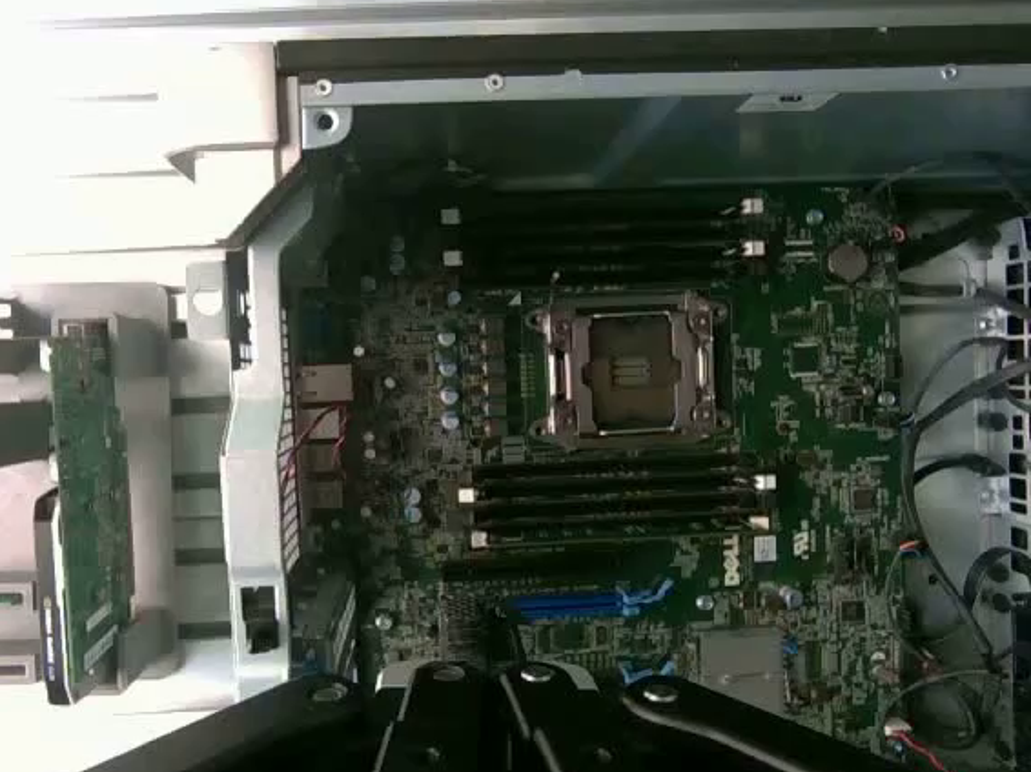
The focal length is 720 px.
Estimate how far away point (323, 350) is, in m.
0.348
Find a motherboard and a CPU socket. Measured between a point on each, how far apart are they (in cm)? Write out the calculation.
Motherboard: pixel (600, 419), depth: about 35.9 cm
CPU socket: pixel (632, 359), depth: about 35.9 cm
Difference in the image plane: about 3.4 cm
Depth difference = 35.9 - 35.9 = 0.0 cm
Straight-line distance = sqrt(difference in the image plane^2 + depth difference^2) = sqrt(3.4^2 + 0.0^2) = 3.4 cm
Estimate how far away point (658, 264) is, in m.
0.359
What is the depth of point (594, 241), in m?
0.358
